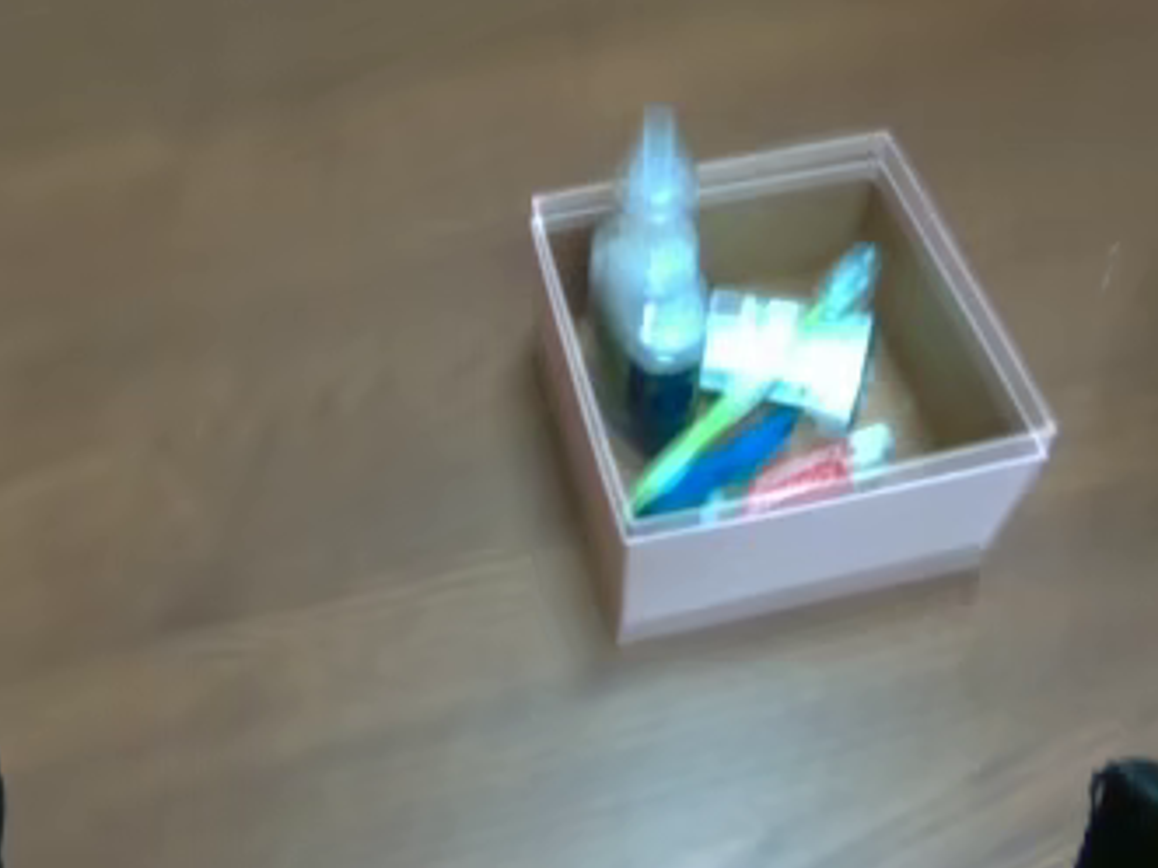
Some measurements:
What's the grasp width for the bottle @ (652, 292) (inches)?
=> 2in
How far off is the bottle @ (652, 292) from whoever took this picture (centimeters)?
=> 50cm
